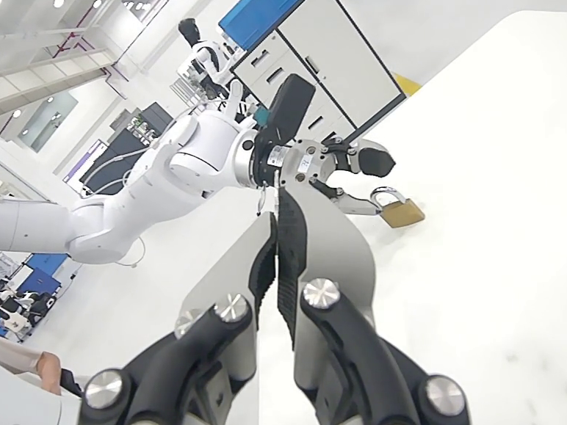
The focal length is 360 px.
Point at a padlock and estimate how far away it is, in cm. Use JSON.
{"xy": [400, 211], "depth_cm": 40.5}
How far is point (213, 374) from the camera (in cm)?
7.7
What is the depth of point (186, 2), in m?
5.74
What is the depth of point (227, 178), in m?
0.47
